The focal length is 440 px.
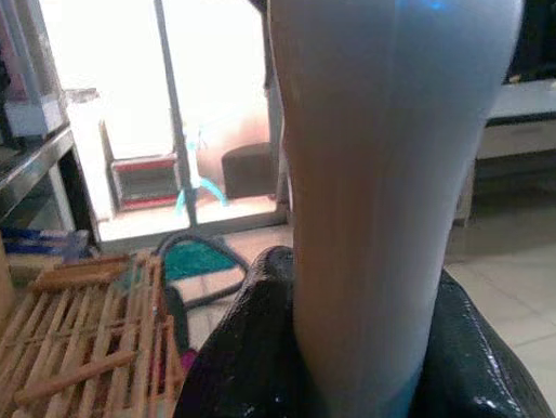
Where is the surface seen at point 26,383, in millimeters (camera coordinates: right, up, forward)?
(-355, -248, 637)

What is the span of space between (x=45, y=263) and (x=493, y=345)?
1.081m

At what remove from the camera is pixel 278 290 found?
6.9 cm

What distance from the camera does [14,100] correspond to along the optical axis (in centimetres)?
120.9

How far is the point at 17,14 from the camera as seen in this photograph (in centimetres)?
117.0

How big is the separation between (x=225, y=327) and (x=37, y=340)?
2.591ft

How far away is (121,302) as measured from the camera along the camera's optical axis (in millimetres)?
834

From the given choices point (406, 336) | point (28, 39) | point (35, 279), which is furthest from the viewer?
point (28, 39)

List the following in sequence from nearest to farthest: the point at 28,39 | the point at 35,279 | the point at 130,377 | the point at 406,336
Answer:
the point at 406,336 < the point at 130,377 < the point at 35,279 < the point at 28,39

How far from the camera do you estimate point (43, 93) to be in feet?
4.223

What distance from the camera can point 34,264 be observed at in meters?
0.985

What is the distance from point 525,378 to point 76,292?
0.932 metres

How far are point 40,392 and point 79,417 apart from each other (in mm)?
73

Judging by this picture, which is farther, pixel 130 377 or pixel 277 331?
pixel 130 377

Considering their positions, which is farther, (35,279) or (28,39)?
(28,39)

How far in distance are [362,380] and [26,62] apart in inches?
53.62

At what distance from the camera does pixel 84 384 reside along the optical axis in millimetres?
628

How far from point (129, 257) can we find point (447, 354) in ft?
3.248

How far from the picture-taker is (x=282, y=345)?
6.2cm

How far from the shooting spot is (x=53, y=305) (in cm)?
83.9

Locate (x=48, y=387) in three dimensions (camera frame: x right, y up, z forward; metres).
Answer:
(-0.312, -0.242, 0.609)

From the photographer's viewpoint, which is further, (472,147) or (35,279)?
(35,279)

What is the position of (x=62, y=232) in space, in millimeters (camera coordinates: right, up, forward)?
(-539, -59, 1140)
